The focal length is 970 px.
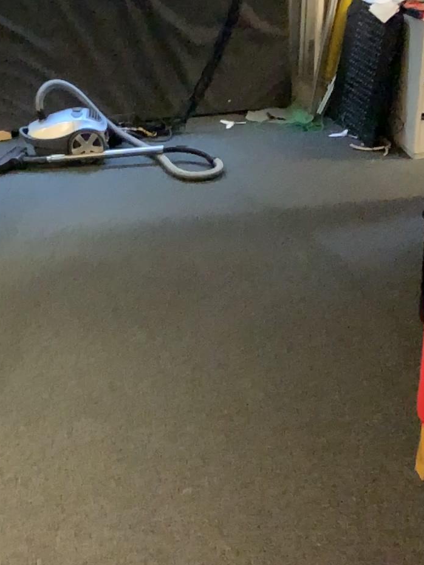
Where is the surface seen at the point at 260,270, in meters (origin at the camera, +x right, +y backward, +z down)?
(0.16, -3.34, -0.04)

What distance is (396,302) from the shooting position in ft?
10.3

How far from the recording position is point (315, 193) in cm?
400

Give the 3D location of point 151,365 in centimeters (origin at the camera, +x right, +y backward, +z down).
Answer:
(-17, -278, 24)

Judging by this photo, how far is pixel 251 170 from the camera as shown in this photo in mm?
4241

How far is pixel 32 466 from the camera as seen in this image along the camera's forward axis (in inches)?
93.3

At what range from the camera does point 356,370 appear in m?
2.76

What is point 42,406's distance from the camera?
2599mm

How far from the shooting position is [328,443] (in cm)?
245

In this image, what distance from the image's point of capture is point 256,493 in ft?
7.48

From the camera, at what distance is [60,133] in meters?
4.34

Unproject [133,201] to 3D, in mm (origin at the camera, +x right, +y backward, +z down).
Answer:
(-320, -3904, -326)
